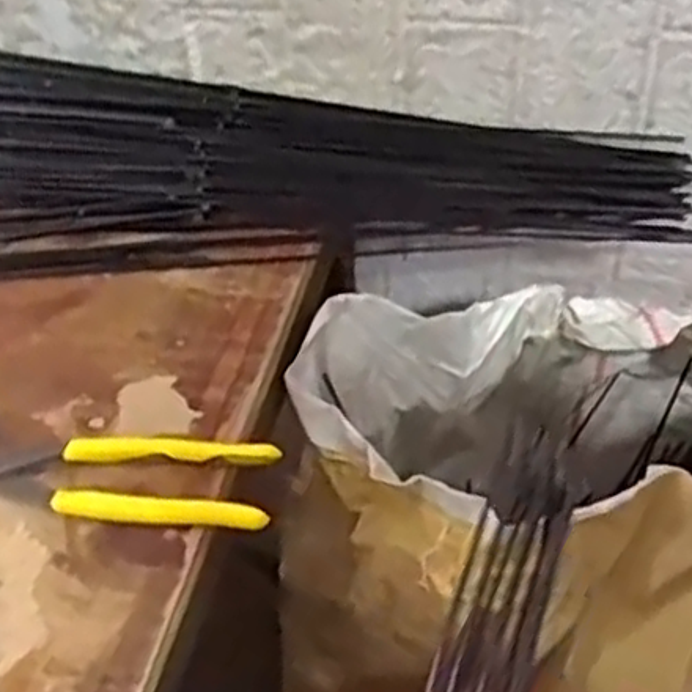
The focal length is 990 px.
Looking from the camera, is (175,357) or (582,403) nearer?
(175,357)

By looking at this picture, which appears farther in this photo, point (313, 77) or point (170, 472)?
point (313, 77)

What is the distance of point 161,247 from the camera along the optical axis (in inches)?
24.11

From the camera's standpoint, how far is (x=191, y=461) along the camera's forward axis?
19.65 inches

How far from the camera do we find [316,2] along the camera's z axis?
0.632 meters

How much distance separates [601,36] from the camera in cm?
60.6

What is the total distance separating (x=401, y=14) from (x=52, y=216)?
25.4 centimetres

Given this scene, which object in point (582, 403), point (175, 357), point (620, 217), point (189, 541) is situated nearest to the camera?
point (189, 541)

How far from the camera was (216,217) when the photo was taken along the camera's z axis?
0.622 meters

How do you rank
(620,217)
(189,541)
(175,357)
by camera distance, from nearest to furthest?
(189,541) → (175,357) → (620,217)

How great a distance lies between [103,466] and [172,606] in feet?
0.289

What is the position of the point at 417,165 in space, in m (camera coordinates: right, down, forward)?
(0.046, -0.116, 0.648)

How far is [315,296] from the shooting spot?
0.615 m

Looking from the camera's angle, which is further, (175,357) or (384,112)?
(384,112)

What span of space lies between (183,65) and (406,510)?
0.342 m

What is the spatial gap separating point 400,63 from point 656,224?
19.1 cm

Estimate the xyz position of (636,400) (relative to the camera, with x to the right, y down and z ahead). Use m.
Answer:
(0.230, 0.043, 0.798)

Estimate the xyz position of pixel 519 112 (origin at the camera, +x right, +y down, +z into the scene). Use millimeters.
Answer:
(112, -151, 654)

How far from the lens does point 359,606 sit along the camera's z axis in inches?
23.64

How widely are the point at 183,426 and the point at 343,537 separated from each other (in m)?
0.133

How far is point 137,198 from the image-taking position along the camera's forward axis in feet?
2.072

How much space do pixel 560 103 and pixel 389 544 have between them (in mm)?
297

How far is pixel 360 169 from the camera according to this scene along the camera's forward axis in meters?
0.647
